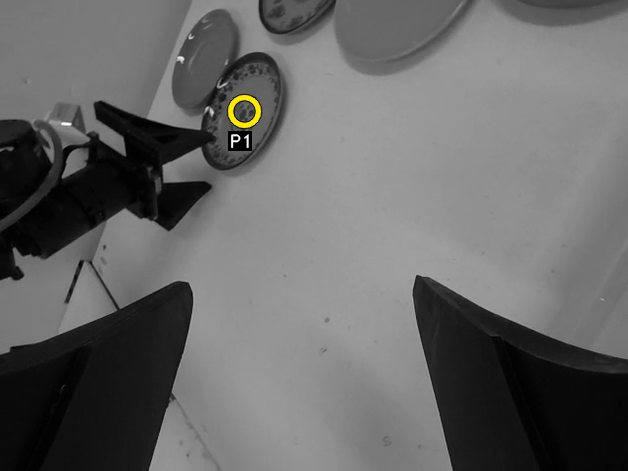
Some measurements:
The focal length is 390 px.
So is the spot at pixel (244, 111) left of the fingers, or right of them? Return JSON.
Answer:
{"answer": "left"}
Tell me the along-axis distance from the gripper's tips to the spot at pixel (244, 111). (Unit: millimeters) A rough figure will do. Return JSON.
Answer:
{"answer_mm": 355}
